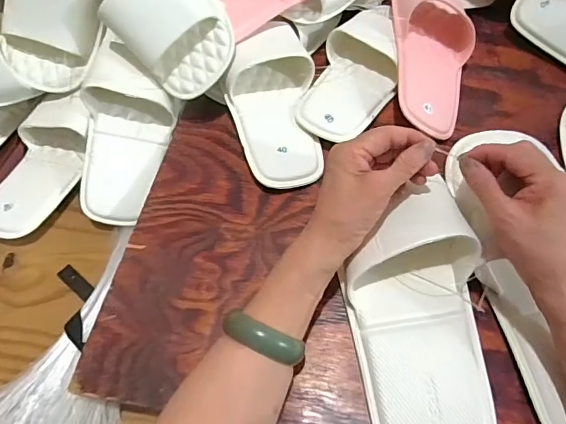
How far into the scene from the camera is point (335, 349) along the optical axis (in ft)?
1.29

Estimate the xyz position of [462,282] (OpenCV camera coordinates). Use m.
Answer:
(0.152, 0.059, 0.381)

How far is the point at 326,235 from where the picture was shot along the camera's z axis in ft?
1.14

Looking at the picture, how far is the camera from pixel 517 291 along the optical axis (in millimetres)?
379

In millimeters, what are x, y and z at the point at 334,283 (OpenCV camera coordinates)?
(47, 63, 412)

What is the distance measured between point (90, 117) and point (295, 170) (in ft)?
0.76

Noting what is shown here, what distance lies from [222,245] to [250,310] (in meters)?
0.10

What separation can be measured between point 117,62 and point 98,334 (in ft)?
0.89

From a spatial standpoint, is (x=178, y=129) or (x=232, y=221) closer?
(x=232, y=221)

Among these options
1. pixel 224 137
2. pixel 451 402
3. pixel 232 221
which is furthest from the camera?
pixel 224 137

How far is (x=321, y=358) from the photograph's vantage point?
0.39m

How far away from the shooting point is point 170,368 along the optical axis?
15.53 inches

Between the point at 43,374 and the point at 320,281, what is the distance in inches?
10.37

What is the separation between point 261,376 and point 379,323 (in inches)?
4.31

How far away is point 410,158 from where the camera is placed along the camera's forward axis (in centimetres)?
35.2

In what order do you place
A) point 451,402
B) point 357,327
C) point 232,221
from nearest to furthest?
point 451,402 → point 357,327 → point 232,221

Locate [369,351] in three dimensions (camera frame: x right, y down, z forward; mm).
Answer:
(71, 112, 376)

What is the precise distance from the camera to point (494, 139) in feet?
1.42

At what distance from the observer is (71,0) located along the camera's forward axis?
48.4cm

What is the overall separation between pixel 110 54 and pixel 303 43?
0.699 ft

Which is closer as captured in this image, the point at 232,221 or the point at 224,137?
the point at 232,221

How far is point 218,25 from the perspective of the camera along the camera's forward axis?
1.513 feet

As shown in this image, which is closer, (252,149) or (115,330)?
(115,330)
